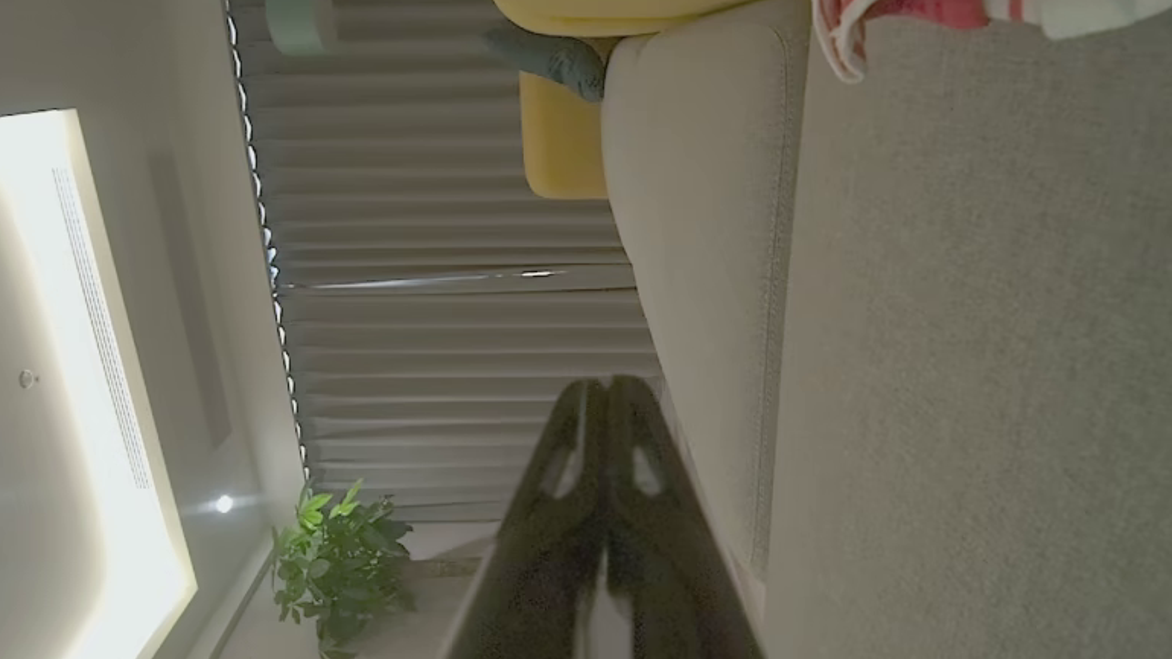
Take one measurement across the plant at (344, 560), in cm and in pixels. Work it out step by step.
Actual span ≈ 70.3 cm
Opposite edges: (280, 613), (393, 521)
Apparent span = √((393 − 280)² + (613 − 521)²) = 146 px
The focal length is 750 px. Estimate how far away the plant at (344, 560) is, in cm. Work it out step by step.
Distance = focal length × actual span ÷ apparent span = 750 × 70.3 ÷ 146 = 361.1 cm
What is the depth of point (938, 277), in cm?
23.1
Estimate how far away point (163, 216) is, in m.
3.468
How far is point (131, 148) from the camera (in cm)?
321.0
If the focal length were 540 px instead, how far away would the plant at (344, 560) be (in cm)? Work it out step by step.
Distance = focal length × actual span ÷ apparent span = 540 × 70.3 ÷ 146 = 260.0 cm
